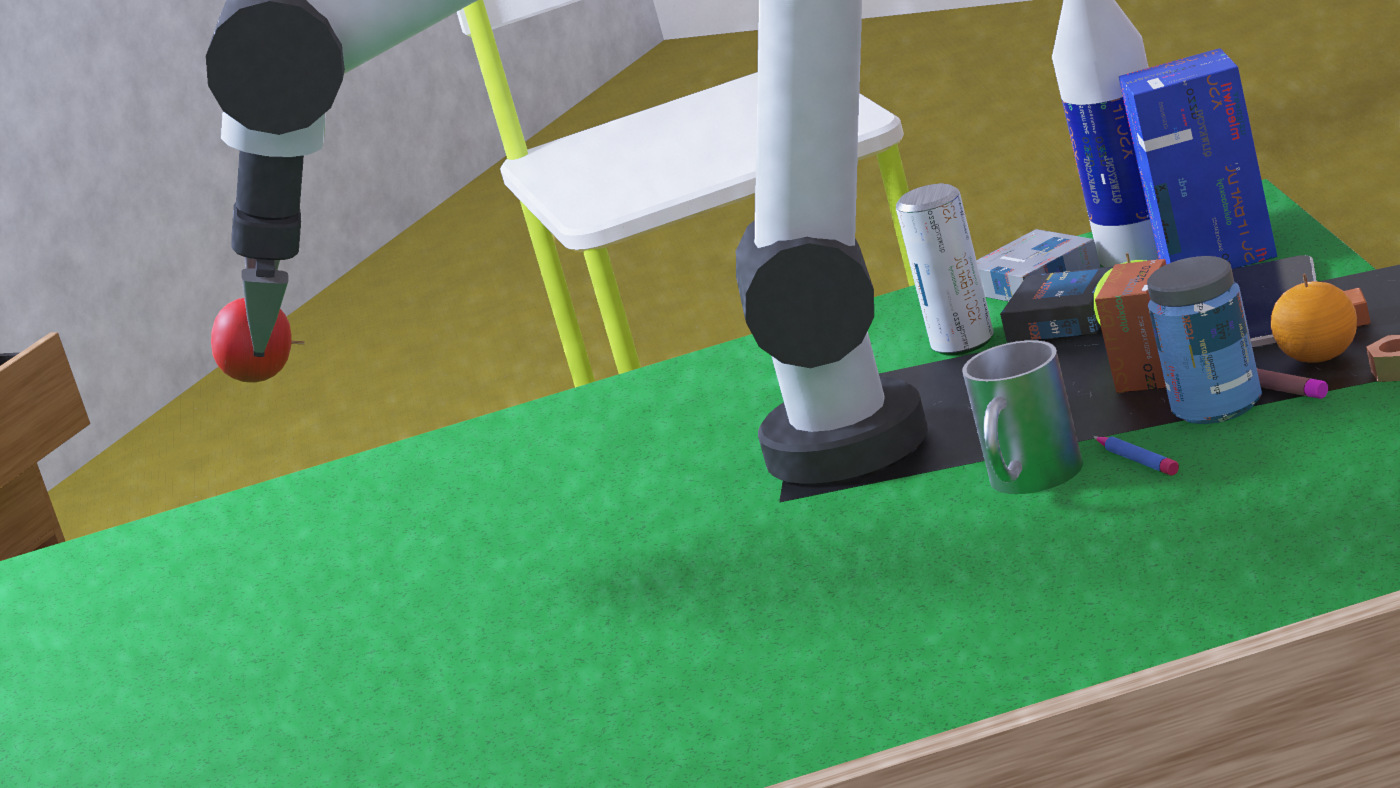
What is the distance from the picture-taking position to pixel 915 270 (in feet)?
8.585

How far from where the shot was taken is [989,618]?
217.3cm

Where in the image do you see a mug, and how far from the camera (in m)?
[1023,417], 2.322 m

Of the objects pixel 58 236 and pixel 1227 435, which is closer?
pixel 1227 435

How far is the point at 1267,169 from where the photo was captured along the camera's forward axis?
476.5 centimetres

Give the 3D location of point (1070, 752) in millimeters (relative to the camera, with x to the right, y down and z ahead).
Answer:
(204, 198, 1769)

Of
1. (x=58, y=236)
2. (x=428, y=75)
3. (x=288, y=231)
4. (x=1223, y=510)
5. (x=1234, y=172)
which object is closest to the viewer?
(x=1223, y=510)

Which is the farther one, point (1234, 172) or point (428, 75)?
point (428, 75)

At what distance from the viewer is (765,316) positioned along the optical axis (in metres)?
2.408

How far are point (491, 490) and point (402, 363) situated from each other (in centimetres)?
236.8

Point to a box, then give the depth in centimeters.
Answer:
(1053, 306), 260.2 centimeters

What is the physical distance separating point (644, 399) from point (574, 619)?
41.4 cm

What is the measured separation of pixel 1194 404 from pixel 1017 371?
0.434 feet

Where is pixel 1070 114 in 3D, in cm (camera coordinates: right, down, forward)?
(31.0, -23.4, 268.3)

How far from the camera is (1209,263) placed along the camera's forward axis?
7.757 ft

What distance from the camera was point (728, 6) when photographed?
6.265m

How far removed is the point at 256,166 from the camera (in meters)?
2.372

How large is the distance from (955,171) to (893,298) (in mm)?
2368

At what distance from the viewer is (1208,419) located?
2367mm
